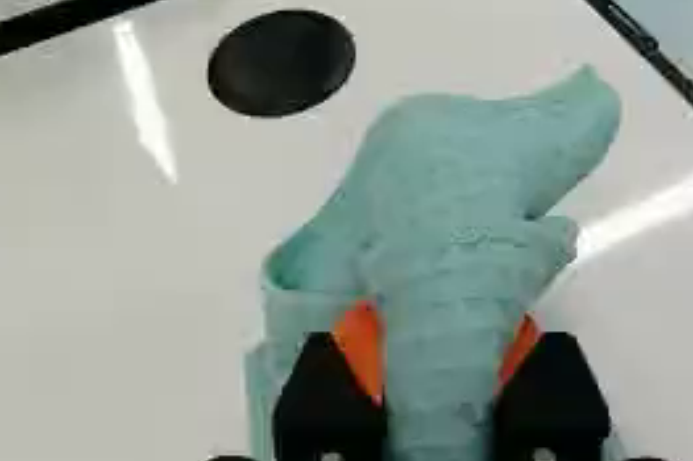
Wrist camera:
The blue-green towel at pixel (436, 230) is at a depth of 5.7 in.
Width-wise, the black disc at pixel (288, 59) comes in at 3.4 in.
